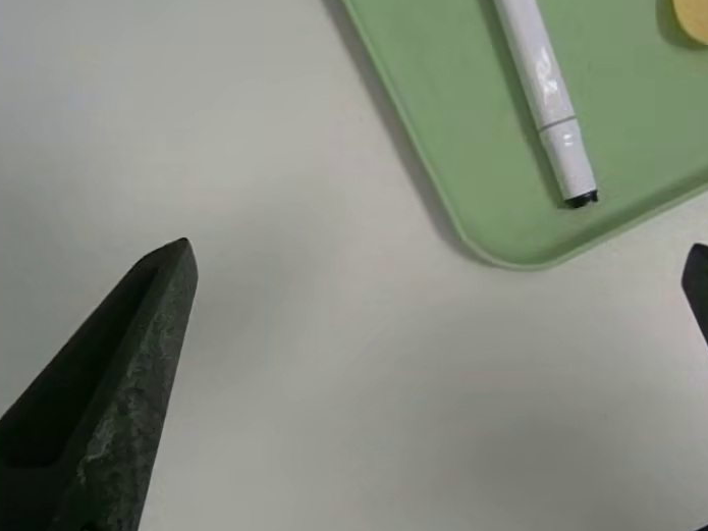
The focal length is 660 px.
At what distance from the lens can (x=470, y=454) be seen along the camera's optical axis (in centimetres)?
29.2

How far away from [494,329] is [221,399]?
12.7 cm

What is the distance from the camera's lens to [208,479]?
0.30m

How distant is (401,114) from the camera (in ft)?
0.94

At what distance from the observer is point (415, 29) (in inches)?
11.46

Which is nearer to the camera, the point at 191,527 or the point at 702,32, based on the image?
the point at 702,32

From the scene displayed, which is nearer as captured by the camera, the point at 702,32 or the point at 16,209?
the point at 702,32

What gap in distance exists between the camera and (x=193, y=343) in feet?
0.99

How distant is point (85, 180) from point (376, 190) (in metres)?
0.13

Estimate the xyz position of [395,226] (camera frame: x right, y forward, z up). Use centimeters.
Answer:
(1.9, 29.5, 1.7)

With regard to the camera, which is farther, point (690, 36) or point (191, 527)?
point (191, 527)

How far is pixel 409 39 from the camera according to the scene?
0.29 metres

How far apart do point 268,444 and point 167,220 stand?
0.11 metres

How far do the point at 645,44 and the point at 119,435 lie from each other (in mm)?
280

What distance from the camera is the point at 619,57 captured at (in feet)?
0.93

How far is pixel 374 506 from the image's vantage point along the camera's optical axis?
0.29 meters

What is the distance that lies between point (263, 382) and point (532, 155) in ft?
0.52

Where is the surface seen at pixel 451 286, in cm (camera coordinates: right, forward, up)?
(4.4, 29.2, -1.0)

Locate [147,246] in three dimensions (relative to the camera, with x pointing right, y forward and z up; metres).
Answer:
(-0.093, 0.303, 0.008)

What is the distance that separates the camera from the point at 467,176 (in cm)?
28.9

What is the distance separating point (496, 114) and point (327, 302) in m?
0.11
